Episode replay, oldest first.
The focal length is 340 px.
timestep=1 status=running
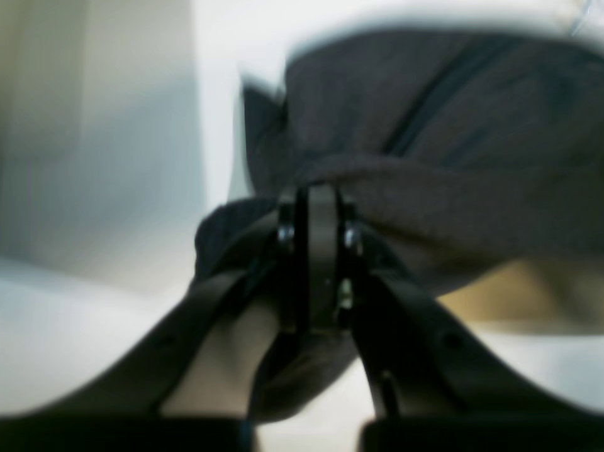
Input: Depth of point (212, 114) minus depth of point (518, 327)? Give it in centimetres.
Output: 7.8
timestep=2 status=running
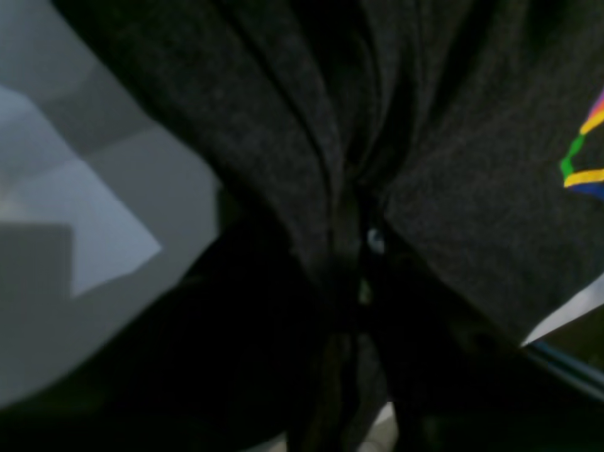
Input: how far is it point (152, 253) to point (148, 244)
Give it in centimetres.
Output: 0.3
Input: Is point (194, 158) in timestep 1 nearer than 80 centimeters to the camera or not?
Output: Yes
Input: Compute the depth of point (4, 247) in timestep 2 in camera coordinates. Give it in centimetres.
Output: 9.1
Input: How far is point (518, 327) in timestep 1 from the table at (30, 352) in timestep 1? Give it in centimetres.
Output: 41.4
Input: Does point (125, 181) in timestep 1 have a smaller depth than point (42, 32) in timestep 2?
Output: No
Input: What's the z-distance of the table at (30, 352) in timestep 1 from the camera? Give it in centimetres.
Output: 28.0
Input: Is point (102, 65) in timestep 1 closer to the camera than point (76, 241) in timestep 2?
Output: No
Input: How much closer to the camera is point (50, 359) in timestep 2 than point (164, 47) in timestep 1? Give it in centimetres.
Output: 30.3
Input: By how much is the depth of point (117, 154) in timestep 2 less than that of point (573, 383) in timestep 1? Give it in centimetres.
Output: 20.6
